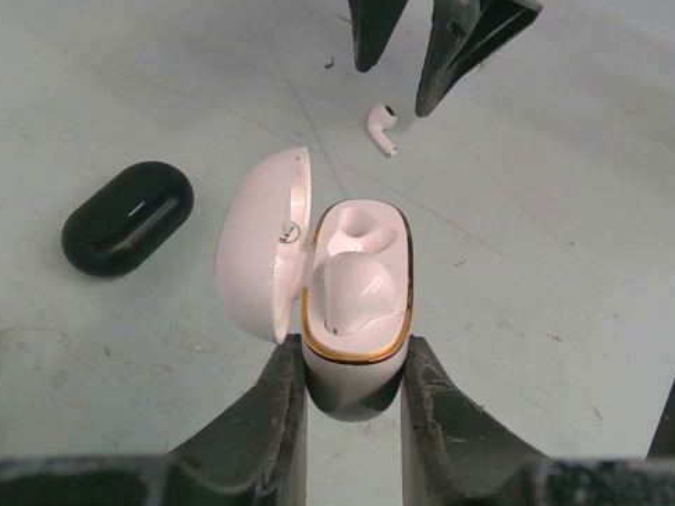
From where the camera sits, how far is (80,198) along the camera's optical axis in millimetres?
309

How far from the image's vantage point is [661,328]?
28.2cm

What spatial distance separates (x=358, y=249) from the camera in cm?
13.2

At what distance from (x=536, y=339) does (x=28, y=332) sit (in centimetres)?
22.8

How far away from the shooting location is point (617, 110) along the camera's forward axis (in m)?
0.370

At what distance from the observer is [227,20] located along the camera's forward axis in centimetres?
39.7

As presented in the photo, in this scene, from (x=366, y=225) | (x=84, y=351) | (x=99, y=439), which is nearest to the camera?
(x=366, y=225)

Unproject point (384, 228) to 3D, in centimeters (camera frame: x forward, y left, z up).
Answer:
(13.6, -1.1, 0.5)

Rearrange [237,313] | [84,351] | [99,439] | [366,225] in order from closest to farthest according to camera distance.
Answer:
[237,313]
[366,225]
[99,439]
[84,351]

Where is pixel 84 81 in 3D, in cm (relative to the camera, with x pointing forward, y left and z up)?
(35.8, 14.6, 9.9)

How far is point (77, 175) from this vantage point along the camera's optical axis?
31.7cm

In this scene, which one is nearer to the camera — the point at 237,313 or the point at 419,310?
the point at 237,313

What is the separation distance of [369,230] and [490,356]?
0.154 meters

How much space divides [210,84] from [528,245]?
0.675 ft

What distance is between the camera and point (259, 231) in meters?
0.114

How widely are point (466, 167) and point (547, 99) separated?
85 mm

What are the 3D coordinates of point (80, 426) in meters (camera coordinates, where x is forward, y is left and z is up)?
(0.243, 0.103, -0.070)

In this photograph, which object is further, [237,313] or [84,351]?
[84,351]

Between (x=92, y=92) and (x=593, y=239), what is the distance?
29.1cm

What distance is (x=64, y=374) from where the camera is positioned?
0.838 feet

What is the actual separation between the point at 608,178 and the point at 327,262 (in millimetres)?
270

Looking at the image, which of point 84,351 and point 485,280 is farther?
point 485,280

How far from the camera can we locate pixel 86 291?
0.915 feet
